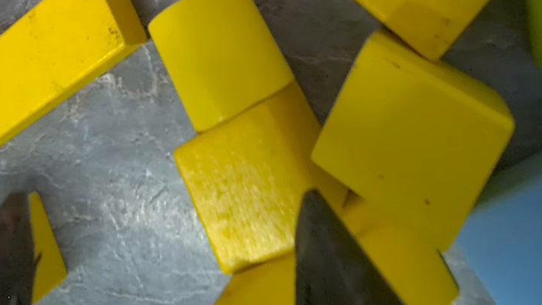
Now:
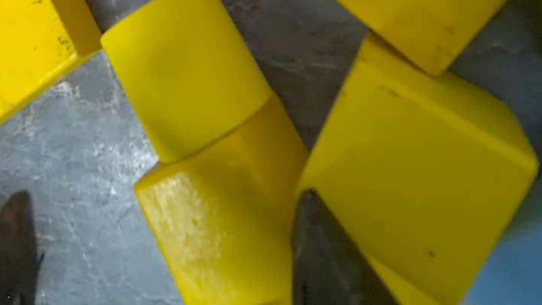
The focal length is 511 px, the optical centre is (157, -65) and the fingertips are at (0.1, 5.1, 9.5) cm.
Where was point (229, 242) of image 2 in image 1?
[254, 198]
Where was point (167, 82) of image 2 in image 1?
[204, 58]
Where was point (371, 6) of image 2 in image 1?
[379, 0]
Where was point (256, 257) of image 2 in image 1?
[277, 212]
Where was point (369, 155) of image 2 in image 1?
[374, 122]
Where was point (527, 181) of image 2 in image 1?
[506, 137]
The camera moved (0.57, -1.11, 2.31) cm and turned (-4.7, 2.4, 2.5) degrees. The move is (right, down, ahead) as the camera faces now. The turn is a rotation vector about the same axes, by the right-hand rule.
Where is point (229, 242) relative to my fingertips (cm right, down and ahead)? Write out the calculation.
Same point in image 1: (254, 198)
Lens distortion: small
With the camera's turn undone = (254, 198) rotated by (4.7, -2.4, -2.5) degrees = (239, 142)
Parallax in y = 142 − 242 = -100 px
Pixels from centre = 142 − (-65) = 207 px
Depth = (focal length × move down − pixels from centre × move ahead) / parallax = (511 × (-1.11) − 207 × 2.31) / (-100) = (-567.21 − 478.17) / (-100) = -1045.38 / (-100) = 10.5 cm
Right of the camera ≈ 1.5 cm
Down from the camera ≈ 5.9 cm
Offset = (right, down, depth) − fingertips = (1.5, 5.9, 10.5) − (0.1, 5.1, 9.5) = (1.4, 0.8, 1.0) cm
Between the fingers? maybe
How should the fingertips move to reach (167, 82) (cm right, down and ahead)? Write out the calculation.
Same point in image 1: (204, 58)
Lens distortion: small
With the camera's turn undone = (204, 58) rotated by (4.7, -2.4, -2.5) degrees = (186, 12)
Parallax in y = 12 − 82 = -70 px
Pixels from centre = 12 − (-65) = 77 px
Depth = (focal length × move down − pixels from centre × move ahead) / parallax = (511 × (-1.11) − 77 × 2.31) / (-70) = (-567.21 − 177.87) / (-70) = -745.08 / (-70) = 10.6 cm
Right of the camera ≈ 0.2 cm
Down from the camera ≈ 2.8 cm
Offset = (right, down, depth) − fingertips = (0.2, 2.8, 10.6) − (0.1, 5.1, 9.5) = (0.1, -2.3, 1.1) cm
Between the fingers? no
